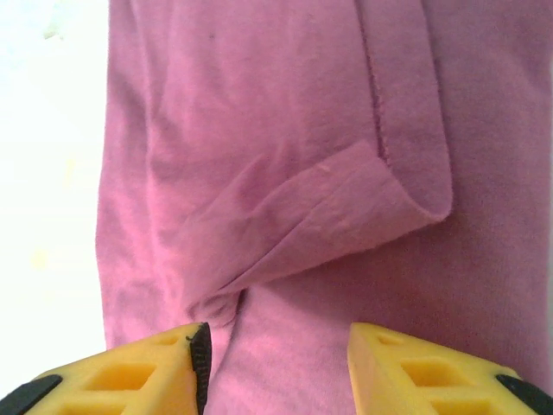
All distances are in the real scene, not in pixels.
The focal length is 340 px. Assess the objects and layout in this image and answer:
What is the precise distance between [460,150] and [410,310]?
4.7 centimetres

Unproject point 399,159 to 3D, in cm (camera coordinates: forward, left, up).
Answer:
(9.4, -3.4, 1.4)

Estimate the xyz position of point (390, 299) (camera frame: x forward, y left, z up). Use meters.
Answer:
(0.099, -0.033, -0.026)

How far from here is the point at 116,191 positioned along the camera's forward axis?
16.6 cm

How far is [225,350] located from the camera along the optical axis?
128 millimetres

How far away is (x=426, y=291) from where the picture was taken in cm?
9.5

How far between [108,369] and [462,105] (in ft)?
0.359

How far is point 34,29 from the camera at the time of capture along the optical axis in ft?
0.753

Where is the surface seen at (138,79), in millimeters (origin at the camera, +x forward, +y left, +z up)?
(158, 65, 62)

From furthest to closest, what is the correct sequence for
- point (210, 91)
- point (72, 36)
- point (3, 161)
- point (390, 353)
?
point (3, 161), point (72, 36), point (210, 91), point (390, 353)

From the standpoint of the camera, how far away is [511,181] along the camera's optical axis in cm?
8.8

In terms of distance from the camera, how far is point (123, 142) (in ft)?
0.540

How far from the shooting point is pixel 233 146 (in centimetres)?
11.9

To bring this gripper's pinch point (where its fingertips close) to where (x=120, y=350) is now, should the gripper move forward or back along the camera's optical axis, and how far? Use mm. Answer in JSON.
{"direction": "back", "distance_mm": 19}

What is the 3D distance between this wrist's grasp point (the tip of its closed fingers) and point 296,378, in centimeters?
3.3

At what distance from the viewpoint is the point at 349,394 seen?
0.106 m

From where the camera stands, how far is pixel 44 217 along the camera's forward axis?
0.212 meters

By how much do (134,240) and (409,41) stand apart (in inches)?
5.28

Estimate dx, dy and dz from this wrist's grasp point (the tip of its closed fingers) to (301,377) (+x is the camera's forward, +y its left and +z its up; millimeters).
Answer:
(23, -8, -22)

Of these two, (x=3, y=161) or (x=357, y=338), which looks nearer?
(x=357, y=338)

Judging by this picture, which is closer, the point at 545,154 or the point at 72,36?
the point at 545,154

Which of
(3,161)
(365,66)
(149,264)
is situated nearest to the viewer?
(365,66)

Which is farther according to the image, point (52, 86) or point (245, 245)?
point (52, 86)

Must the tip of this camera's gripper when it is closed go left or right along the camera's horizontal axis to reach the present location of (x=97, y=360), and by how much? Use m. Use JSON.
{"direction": "left", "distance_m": 0.038}

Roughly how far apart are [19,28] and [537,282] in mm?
331

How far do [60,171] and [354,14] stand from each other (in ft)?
0.620

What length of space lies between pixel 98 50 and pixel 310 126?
0.154 metres
